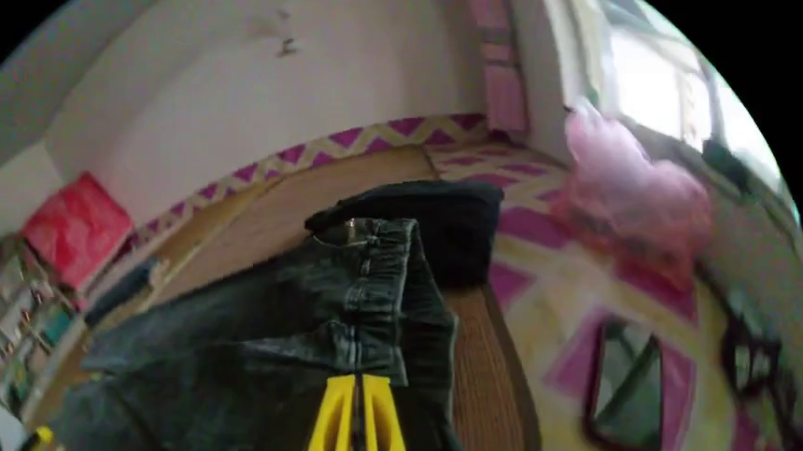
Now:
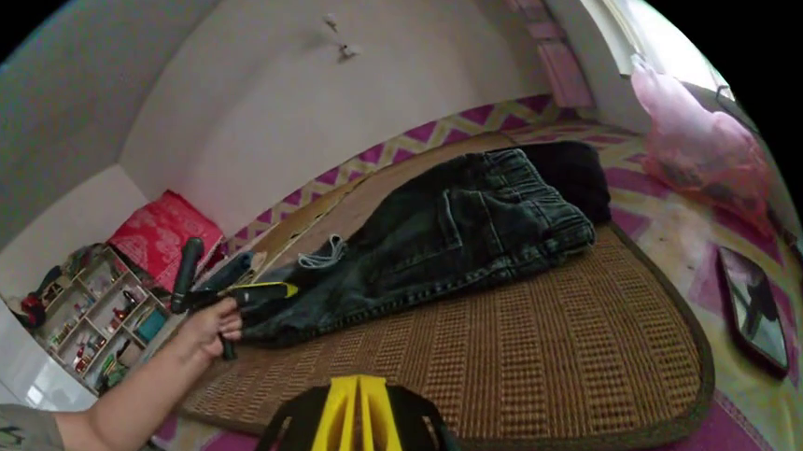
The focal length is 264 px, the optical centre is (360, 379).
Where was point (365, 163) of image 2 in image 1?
[284, 163]
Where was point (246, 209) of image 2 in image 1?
[159, 199]
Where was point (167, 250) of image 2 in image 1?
[75, 242]
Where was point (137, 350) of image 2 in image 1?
[43, 355]
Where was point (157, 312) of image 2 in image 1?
[62, 311]
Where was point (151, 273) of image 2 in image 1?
[58, 268]
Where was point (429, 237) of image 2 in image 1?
[301, 302]
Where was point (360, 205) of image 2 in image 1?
[265, 221]
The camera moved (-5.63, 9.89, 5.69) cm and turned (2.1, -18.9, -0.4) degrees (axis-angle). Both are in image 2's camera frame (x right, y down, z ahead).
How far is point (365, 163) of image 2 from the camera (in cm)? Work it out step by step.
In image 1: (284, 163)
Lens distortion: too large to triangulate
Estimated depth ≈ 155.5 cm
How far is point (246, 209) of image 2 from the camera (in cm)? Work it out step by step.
In image 1: (159, 199)
Lens distortion: too large to triangulate
Estimated depth ≈ 215.5 cm
